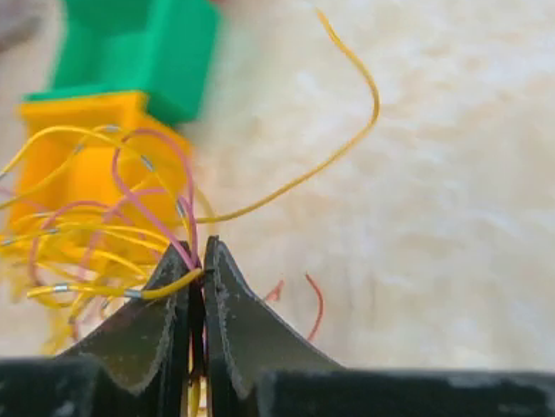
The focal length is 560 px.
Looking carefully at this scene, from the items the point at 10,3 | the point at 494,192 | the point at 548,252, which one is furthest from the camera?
the point at 10,3

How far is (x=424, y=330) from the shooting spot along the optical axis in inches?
12.86

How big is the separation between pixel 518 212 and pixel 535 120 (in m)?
0.056

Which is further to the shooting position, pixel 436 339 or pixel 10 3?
pixel 10 3

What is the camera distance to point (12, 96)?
1.969ft

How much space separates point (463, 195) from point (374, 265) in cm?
6.6

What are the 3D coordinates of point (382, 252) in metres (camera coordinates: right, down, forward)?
(0.063, 0.026, 0.351)

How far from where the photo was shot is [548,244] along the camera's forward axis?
31.2 cm

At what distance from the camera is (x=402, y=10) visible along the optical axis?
1.299 ft

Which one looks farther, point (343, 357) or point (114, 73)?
point (114, 73)

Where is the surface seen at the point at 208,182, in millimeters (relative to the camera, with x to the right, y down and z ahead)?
(-54, -20, 430)

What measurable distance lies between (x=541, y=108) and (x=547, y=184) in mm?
46

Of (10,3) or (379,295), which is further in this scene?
(10,3)

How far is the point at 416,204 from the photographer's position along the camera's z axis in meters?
0.351

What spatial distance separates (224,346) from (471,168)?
11.41 inches

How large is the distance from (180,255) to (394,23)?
0.319 meters

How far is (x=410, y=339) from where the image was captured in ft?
1.079

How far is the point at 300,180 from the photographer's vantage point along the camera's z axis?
1.285ft

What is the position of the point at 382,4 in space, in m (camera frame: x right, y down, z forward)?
(0.075, -0.147, 0.405)

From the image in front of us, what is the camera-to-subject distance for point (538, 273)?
1.016ft

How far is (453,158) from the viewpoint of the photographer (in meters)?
0.349

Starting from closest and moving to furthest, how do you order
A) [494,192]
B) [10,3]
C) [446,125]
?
[494,192], [446,125], [10,3]

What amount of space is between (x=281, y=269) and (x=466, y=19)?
204mm
